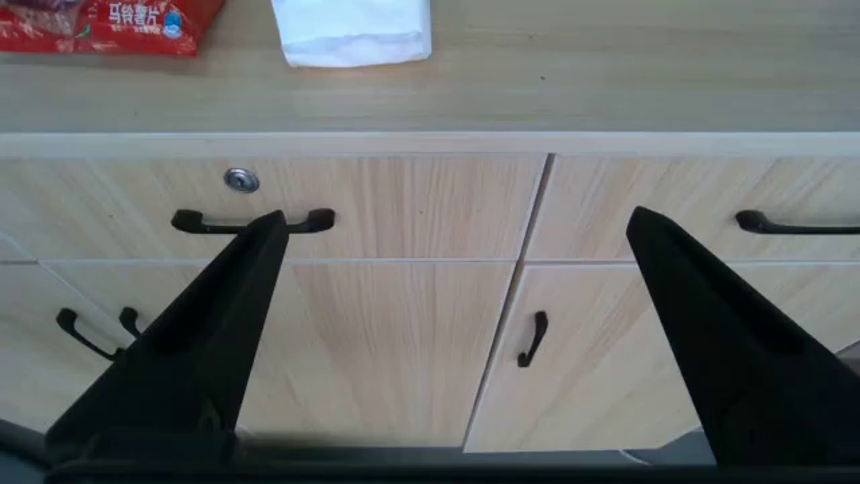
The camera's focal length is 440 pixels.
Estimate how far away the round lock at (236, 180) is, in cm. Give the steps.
Real span ≈ 2.6 cm
Edge pixels: (223, 180), (258, 180)
Span in the image = 258 - 223 = 35 px
Depth = focal length * real span / span in the image = 440 * 2.6 / 35 = 32.7 cm
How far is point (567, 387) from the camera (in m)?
0.789
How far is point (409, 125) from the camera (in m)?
0.305
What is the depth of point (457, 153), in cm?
31.8
